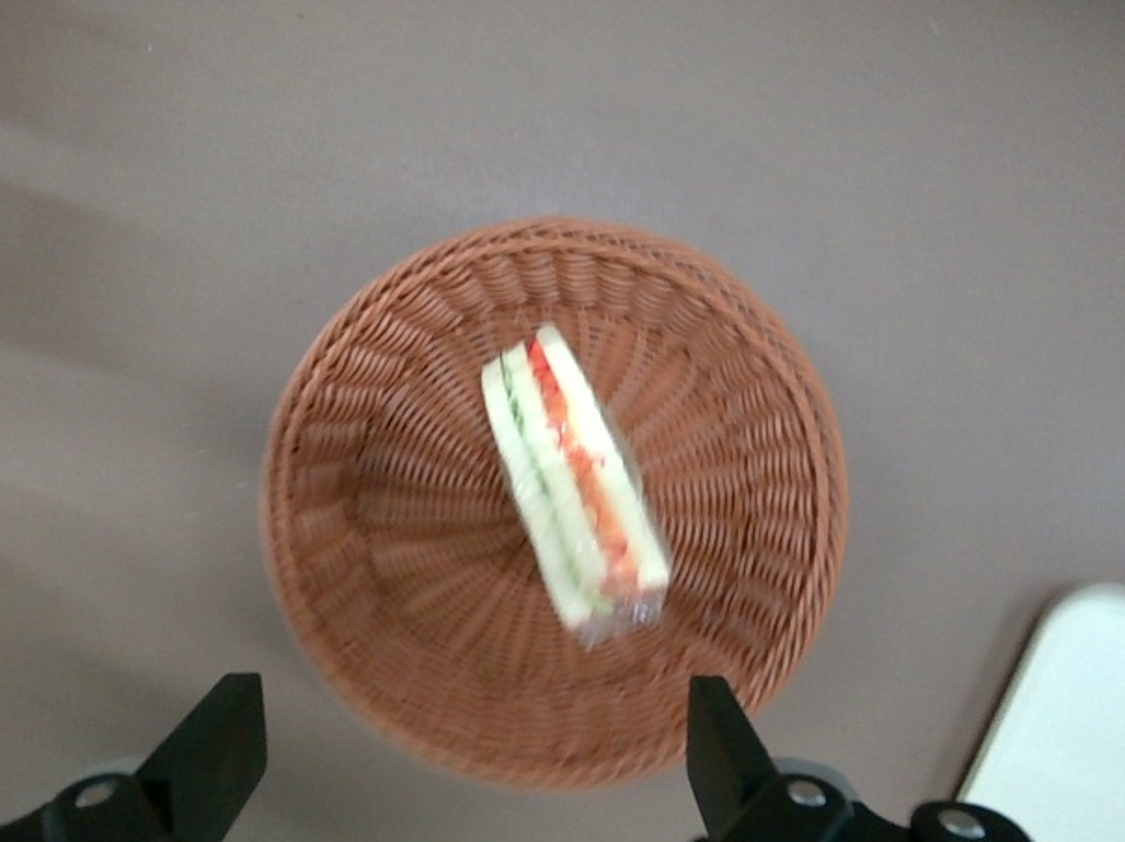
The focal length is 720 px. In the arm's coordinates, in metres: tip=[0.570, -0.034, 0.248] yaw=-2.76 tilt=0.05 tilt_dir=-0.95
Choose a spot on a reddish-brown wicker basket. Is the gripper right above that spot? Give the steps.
Reddish-brown wicker basket: at (415, 603)
Where the gripper would land: (516, 502)
Error right in the image ≈ -0.059 m
Error up in the image ≈ -0.059 m
Image right, in the arm's axes = (cos(yaw), sin(yaw)) = (cos(-2.76), sin(-2.76)) = (-0.928, -0.372)
Image up, in the arm's axes = (-sin(yaw), cos(yaw)) = (0.372, -0.928)
Move = error right × image right + error up × image up = -0.059 × (-0.928, -0.372) + (-0.059) × (0.372, -0.928) = (0.033, 0.077) m
Goal = tip + move = (0.570, -0.034) + (0.033, 0.077) = (0.603, 0.043) m
Distance to move = √(0.033² + 0.077²) = 0.084 m
Lined up (within 0.02 m)? 0.084 ≥ 0.02, so no
